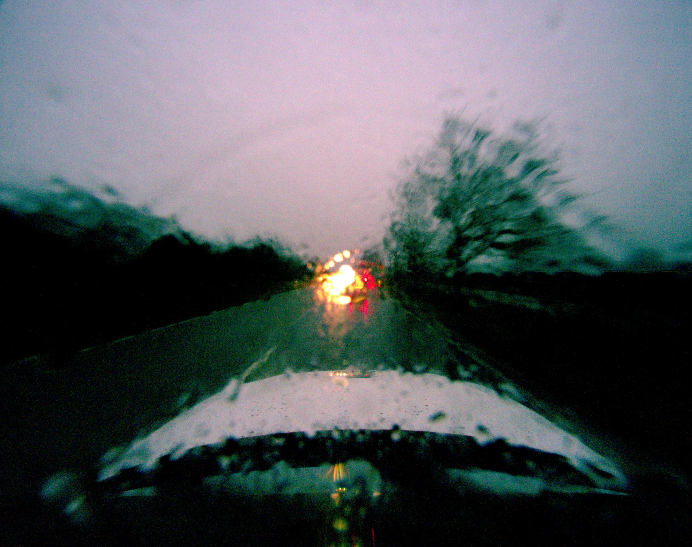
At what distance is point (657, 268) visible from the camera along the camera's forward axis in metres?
5.69

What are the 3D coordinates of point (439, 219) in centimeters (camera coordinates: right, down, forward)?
(528, -311, 1549)

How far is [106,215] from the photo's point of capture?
1186 cm

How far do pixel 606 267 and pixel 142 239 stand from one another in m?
19.0

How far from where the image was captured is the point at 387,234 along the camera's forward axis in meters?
38.9

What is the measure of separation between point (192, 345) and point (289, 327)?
8.38ft

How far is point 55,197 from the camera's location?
11.3 m

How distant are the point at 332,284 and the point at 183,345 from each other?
4462 cm

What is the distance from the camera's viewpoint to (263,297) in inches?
645

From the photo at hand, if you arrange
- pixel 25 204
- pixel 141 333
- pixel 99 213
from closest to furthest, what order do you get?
pixel 141 333 → pixel 25 204 → pixel 99 213

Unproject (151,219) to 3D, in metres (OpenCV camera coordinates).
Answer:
(-10.74, -2.76, 13.96)

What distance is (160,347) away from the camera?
561cm

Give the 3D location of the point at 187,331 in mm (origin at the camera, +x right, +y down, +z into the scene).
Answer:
(-4376, 1577, 6936)

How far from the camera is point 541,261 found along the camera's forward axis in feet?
32.2

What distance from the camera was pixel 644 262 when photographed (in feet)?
20.0

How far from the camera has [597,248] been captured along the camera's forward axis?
929 cm

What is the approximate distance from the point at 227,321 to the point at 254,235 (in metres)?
23.0

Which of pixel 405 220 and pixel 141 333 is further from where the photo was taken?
pixel 405 220

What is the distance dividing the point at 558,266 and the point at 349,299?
41.5 ft

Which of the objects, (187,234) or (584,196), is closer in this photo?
(584,196)

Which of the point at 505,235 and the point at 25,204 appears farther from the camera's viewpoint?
the point at 505,235

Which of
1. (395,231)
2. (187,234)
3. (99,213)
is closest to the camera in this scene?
(99,213)

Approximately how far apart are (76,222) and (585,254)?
20.1 m
